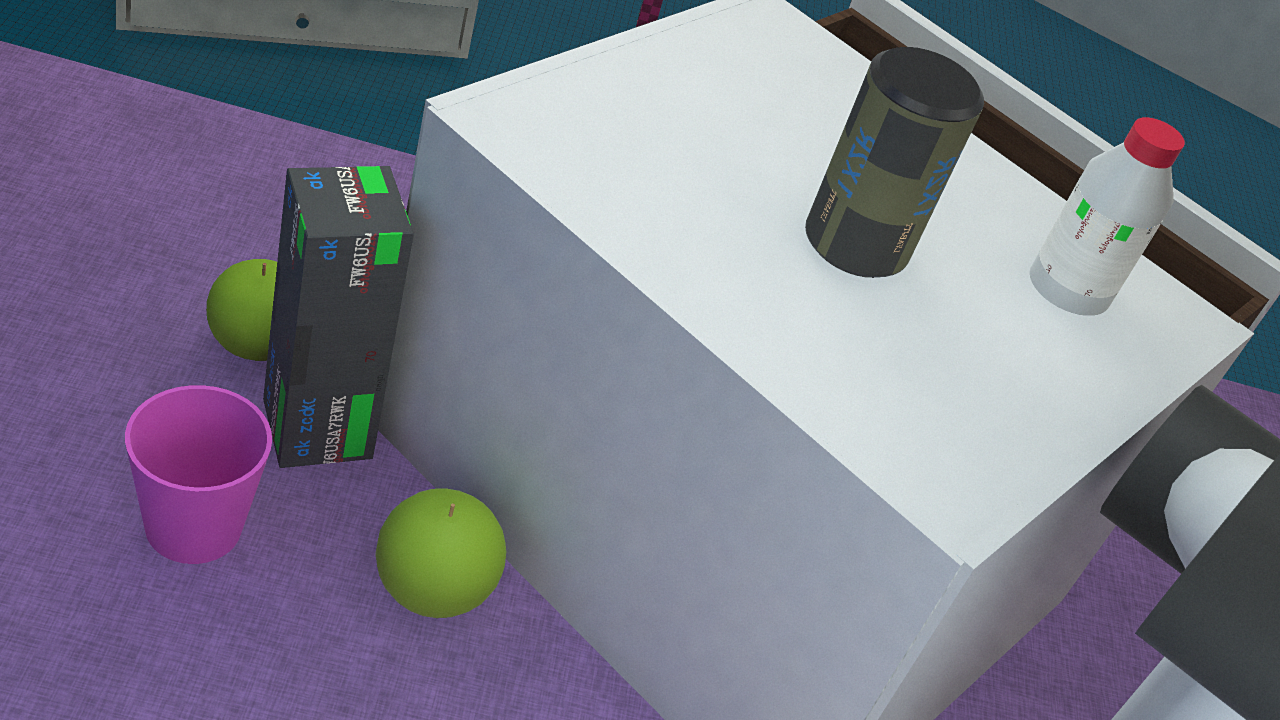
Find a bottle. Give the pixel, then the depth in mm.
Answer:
[1108, 220], 870 mm

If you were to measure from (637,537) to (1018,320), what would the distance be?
0.860 feet

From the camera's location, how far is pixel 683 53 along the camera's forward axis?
1018mm

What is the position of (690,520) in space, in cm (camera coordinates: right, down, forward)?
(2.9, 9.3, 88.0)

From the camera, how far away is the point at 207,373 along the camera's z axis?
1.092 meters

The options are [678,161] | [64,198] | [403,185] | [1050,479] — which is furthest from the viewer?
[403,185]

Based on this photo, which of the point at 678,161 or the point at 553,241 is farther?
the point at 678,161

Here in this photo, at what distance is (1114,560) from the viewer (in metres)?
1.180

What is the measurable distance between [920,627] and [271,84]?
2.347 meters

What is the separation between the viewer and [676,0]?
3.454 metres

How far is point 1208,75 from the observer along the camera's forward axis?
3748 millimetres

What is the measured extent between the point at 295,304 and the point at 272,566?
17.5cm

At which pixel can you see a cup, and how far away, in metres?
[196, 455], 0.994 metres

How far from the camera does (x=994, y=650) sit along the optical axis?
1.027 meters

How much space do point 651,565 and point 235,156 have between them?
571mm

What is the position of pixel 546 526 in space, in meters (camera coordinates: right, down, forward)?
(-0.061, 0.108, 0.988)

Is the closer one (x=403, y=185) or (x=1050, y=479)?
(x=1050, y=479)

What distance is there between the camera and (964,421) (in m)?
0.822

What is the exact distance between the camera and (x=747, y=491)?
0.835m
